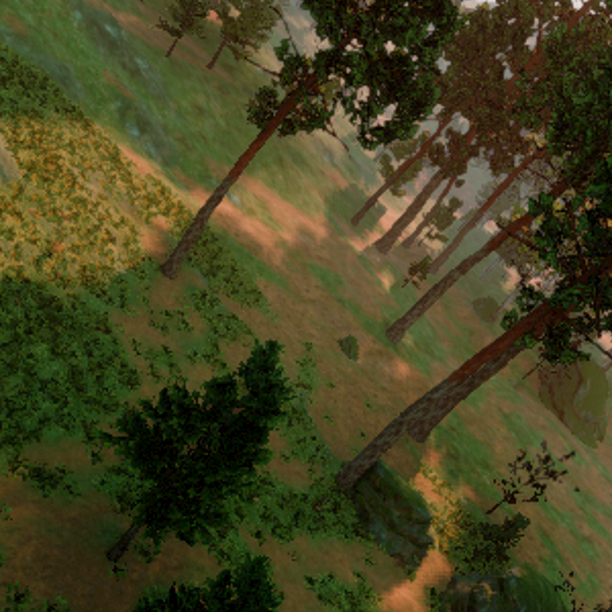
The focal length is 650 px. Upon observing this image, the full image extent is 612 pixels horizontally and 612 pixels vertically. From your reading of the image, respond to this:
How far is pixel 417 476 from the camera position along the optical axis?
37.1 meters

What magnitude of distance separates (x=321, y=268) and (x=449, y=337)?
57.9 ft

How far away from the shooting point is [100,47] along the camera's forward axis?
140 feet

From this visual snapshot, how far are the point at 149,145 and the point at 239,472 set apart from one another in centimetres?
2930

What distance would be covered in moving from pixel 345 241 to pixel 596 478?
28218 mm

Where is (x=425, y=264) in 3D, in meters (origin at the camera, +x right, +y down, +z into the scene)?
(10.10, -3.40, 57.47)

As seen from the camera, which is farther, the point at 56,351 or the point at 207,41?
the point at 207,41

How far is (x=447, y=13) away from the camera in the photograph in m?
25.5

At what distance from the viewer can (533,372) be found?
63.8 metres

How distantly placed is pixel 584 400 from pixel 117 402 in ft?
159

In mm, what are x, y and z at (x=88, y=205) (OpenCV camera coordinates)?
(-10533, -4768, 31218)

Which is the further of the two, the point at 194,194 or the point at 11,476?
the point at 194,194

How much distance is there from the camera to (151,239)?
34387mm

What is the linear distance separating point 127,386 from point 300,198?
103ft

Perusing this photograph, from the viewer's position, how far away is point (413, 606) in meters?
28.5

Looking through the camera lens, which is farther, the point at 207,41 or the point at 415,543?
the point at 207,41

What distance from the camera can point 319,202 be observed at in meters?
56.9

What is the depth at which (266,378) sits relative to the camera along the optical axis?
16235 mm

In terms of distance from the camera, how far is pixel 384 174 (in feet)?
226

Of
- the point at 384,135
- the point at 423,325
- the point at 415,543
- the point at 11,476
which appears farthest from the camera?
the point at 423,325

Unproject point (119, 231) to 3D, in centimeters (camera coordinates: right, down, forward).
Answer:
(-944, -364, 3251)

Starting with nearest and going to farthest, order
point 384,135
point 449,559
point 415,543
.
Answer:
point 384,135, point 415,543, point 449,559

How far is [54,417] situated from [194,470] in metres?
8.01
